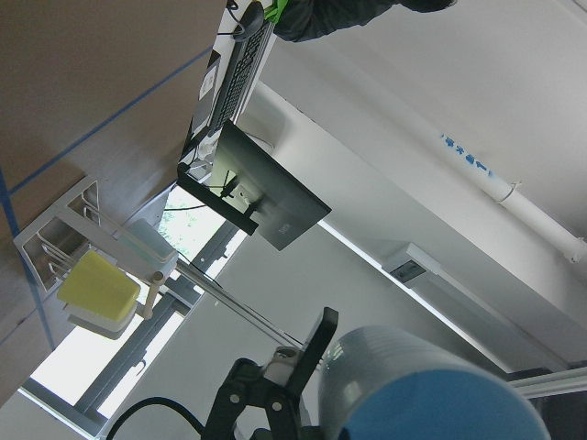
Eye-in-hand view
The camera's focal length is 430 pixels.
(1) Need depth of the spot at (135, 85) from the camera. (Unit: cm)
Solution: 55.5 centimetres from the camera.
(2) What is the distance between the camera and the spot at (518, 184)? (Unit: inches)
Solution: The spot at (518, 184) sits about 99.9 inches away.
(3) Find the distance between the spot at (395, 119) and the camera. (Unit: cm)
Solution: Its depth is about 247.4 centimetres.
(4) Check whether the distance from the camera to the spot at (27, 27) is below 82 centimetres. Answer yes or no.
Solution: yes
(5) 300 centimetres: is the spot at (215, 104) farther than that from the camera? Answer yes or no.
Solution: no
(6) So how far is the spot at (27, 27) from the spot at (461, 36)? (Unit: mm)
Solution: They're about 2456 millimetres apart.
